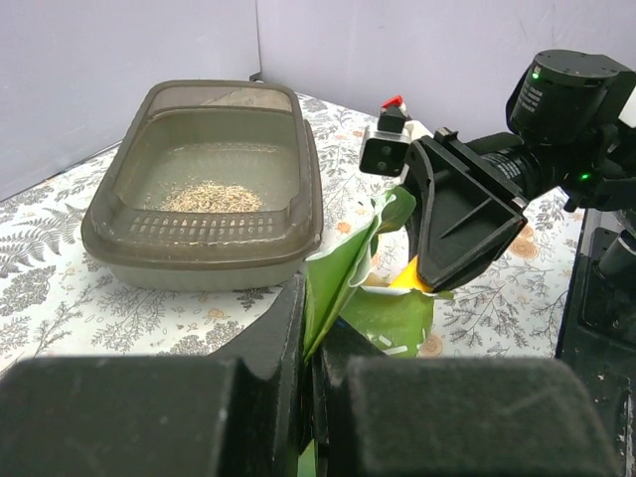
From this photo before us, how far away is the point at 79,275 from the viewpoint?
453mm

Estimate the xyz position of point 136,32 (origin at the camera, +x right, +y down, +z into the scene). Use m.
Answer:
(-0.293, -0.354, 0.651)

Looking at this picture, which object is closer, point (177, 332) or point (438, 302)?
point (177, 332)

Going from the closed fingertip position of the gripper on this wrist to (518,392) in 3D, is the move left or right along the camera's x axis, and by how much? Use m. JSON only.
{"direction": "right", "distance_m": 0.018}

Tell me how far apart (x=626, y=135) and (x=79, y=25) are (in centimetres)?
69.5

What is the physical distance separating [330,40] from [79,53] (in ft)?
1.540

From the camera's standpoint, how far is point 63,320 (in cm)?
40.7

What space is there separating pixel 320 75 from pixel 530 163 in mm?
650

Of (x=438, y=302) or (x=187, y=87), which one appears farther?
(x=187, y=87)

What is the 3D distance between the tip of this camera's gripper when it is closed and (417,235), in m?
0.179

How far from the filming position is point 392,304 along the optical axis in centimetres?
20.7

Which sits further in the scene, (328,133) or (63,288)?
(328,133)

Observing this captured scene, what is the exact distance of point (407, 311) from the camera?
0.210 meters

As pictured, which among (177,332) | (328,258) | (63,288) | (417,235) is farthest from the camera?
(63,288)

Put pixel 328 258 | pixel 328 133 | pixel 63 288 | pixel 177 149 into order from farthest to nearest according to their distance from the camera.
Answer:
1. pixel 328 133
2. pixel 177 149
3. pixel 63 288
4. pixel 328 258

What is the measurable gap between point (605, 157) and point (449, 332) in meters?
0.216

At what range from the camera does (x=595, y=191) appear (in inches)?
12.60

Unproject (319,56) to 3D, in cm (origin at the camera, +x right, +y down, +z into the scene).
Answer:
(2.0, -40.3, 84.0)

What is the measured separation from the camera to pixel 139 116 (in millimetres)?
518

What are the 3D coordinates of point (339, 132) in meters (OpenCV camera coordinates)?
(0.055, -0.206, 0.733)

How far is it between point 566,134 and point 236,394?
348 mm

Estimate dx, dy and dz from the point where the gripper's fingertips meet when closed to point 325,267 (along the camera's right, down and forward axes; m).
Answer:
(0.005, -0.012, -0.055)

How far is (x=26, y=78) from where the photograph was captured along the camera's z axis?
0.542 metres

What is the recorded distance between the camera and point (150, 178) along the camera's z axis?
57.9 cm

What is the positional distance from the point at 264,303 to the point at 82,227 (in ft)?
0.671

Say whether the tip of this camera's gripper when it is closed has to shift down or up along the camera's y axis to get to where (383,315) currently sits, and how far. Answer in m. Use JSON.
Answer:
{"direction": "down", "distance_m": 0.021}

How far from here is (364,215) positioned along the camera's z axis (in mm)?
556
